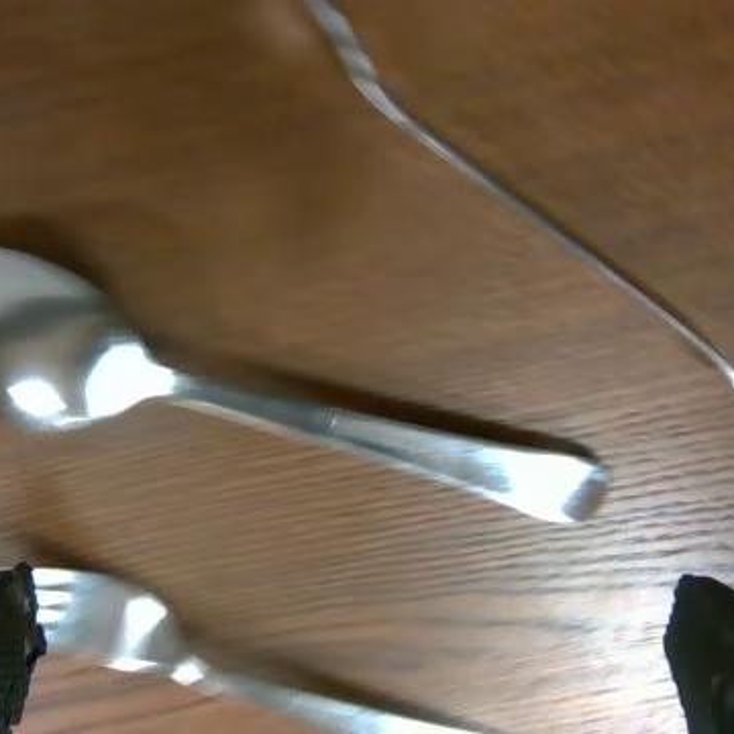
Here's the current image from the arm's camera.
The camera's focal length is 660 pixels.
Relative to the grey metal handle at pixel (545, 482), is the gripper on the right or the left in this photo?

left

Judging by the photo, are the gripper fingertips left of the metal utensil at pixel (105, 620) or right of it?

right

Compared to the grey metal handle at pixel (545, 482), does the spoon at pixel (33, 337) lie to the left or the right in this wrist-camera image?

left

